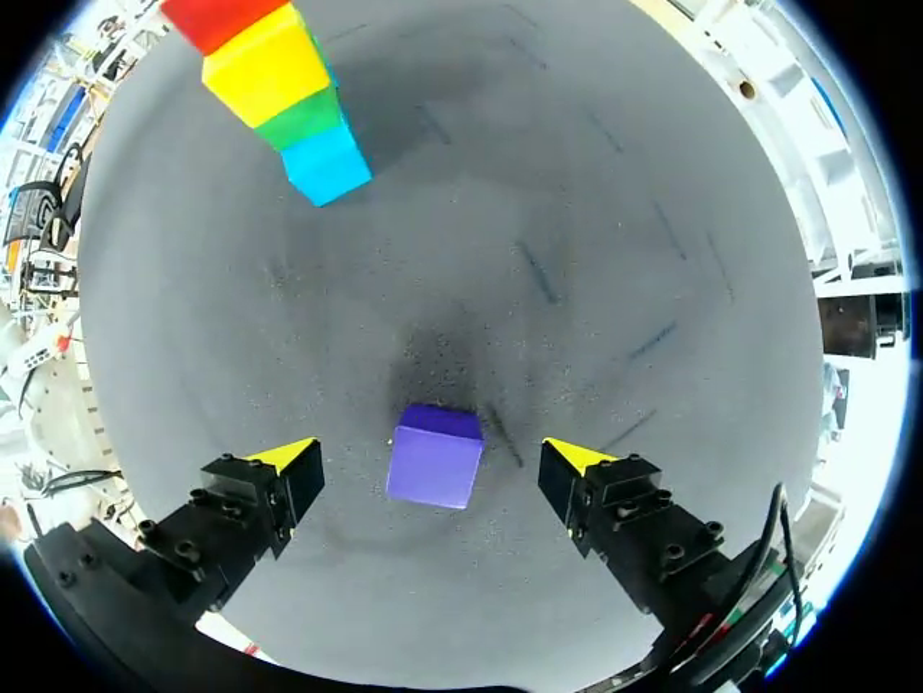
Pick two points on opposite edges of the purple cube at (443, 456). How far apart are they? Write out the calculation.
Actual size ≈ 2.9 cm
Edges: (393, 448), (479, 463)
Apparent size = √((479 − 393)² + (463 − 448)²) = 87 px
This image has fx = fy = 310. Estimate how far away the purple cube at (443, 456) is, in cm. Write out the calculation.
Distance from the camera = focal length × actual size ÷ apparent size = 310 × 2.9 ÷ 87 = 10.3 cm
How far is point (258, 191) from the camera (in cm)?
13.0
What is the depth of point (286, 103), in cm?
6.6
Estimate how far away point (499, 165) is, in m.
0.123
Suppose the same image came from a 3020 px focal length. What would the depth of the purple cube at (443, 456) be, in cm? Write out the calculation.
Distance from the camera = focal length × actual size ÷ apparent size = 3020 × 2.9 ÷ 87 = 100.7 cm
